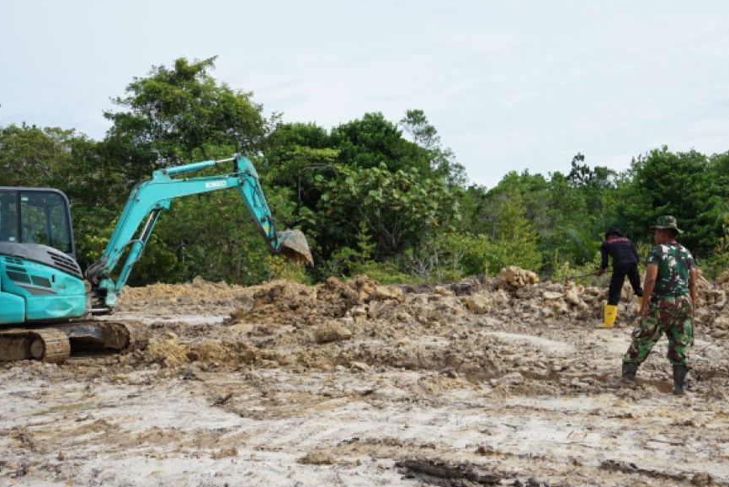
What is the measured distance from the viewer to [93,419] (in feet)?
21.8

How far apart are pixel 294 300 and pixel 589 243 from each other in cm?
1049

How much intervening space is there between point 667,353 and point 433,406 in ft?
7.67

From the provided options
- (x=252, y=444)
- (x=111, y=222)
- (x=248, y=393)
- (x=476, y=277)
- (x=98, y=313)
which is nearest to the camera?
(x=252, y=444)

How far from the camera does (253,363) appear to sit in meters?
9.25

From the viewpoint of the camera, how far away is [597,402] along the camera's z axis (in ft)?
21.8

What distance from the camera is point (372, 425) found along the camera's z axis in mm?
6035

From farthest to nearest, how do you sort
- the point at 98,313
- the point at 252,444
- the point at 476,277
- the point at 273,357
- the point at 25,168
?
1. the point at 25,168
2. the point at 476,277
3. the point at 98,313
4. the point at 273,357
5. the point at 252,444

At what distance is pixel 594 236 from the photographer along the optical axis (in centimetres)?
2425

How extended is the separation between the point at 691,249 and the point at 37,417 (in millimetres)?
20176

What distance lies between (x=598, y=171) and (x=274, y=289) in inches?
1462

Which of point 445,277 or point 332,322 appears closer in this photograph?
point 332,322

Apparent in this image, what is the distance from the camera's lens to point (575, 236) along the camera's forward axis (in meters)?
21.5

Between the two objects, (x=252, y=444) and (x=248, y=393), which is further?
(x=248, y=393)

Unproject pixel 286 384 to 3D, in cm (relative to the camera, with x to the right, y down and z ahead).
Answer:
(-82, 150, 798)

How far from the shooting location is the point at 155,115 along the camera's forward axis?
26093 mm

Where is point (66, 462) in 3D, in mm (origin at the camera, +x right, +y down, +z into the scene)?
(-2059, 1516, 5294)

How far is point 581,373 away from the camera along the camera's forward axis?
7566 millimetres

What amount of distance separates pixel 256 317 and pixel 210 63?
16399 millimetres

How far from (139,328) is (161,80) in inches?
686

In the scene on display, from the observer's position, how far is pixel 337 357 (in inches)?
362

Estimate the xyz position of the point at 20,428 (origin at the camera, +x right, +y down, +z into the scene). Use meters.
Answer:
(-2.85, 1.54, 6.37)

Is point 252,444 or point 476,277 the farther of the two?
point 476,277
